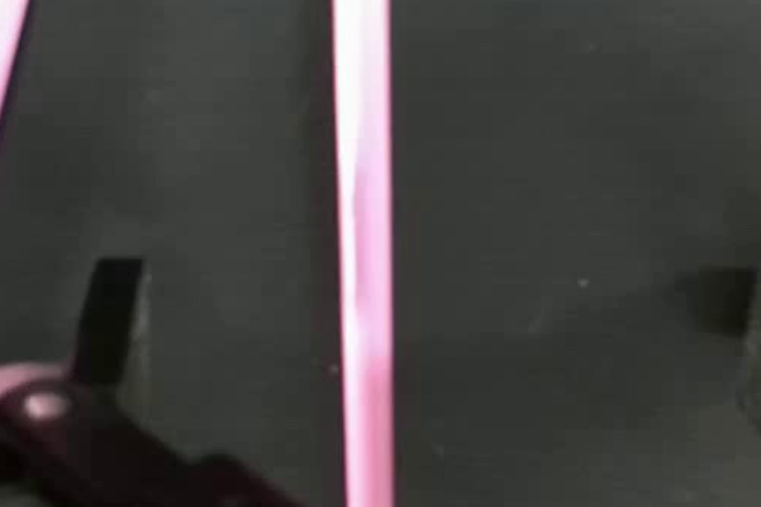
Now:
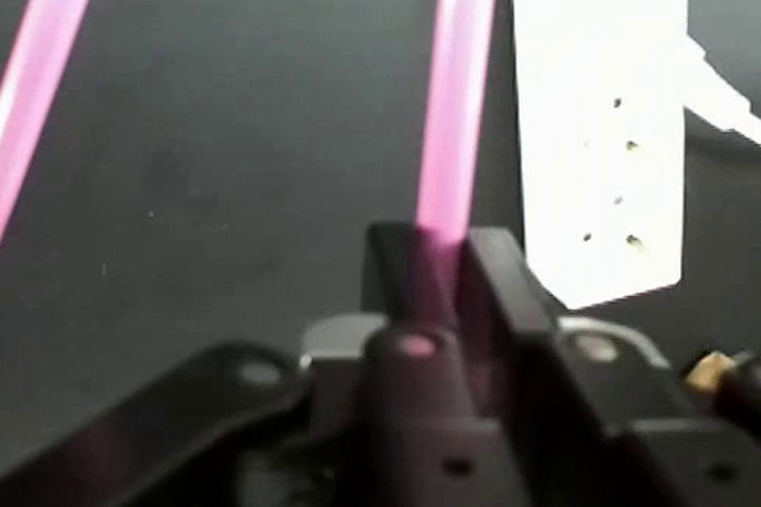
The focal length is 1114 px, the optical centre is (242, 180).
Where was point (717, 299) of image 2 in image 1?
out of view
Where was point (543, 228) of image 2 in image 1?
out of view
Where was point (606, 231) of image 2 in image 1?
out of view
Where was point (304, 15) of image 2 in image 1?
out of view
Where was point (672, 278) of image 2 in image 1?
out of view
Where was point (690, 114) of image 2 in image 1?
out of view
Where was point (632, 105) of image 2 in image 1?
out of view
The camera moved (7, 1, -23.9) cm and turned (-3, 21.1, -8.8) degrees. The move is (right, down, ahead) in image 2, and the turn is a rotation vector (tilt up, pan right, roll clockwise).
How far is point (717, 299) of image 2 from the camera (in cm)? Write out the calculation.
Match in image 1: out of view, so can't triangulate
Estimated depth ≈ 50.2 cm
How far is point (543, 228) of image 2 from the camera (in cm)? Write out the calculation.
Match in image 1: out of view, so can't triangulate
Estimated depth ≈ 45.3 cm
